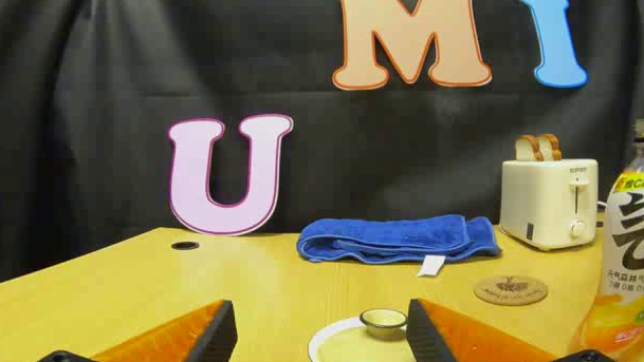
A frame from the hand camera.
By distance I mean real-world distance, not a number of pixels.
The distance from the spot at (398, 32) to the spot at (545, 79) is 337 millimeters.
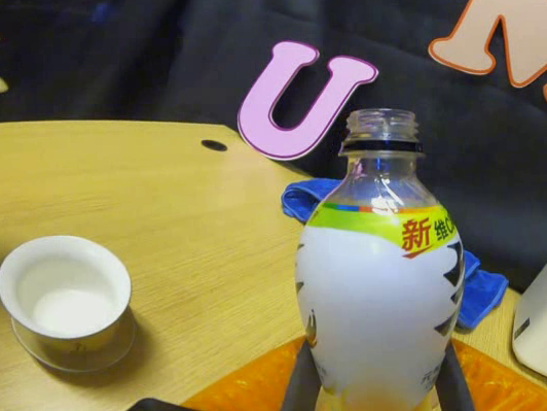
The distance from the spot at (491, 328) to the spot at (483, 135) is 361 millimeters.
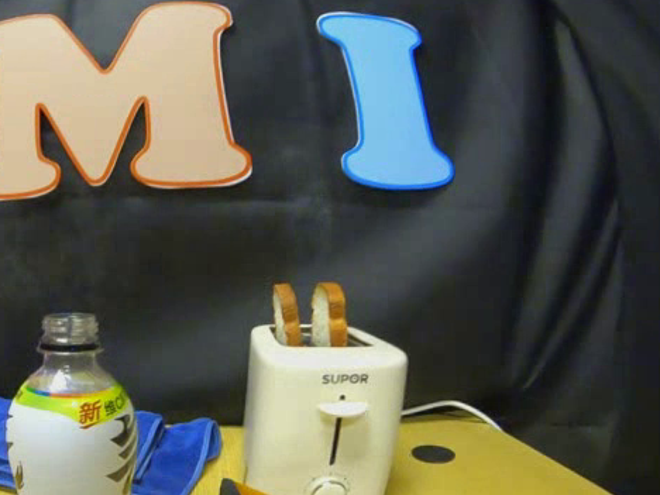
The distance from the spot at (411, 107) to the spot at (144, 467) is 593 millimeters.
